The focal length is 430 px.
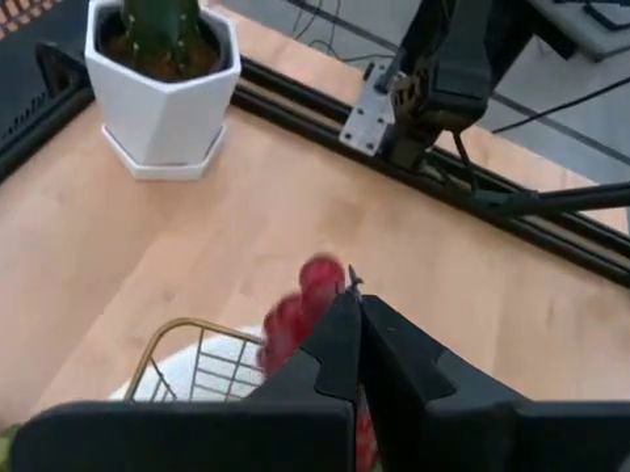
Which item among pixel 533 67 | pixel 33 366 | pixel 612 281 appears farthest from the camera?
pixel 533 67

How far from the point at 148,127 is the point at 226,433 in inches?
15.93

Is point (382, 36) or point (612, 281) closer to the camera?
point (612, 281)

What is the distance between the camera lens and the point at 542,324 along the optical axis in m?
0.492

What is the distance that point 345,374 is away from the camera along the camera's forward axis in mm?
64

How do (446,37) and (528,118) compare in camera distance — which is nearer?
(446,37)

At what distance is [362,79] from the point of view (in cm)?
64.0

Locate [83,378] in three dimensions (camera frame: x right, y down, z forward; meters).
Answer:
(-0.192, 0.118, 0.350)

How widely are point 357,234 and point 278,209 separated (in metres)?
0.095

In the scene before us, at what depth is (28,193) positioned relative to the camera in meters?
0.421

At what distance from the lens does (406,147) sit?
1.713ft

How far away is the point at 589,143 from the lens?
216.3 cm

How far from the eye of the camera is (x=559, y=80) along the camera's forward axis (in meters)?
2.402

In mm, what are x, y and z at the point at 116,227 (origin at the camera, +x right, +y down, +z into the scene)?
(-200, -9, 426)

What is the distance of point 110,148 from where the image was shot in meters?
0.473

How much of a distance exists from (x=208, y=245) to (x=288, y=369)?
38.9 centimetres

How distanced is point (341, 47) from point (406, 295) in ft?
6.421

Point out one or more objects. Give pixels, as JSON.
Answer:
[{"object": "red-purple grapes", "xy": [297, 308]}]
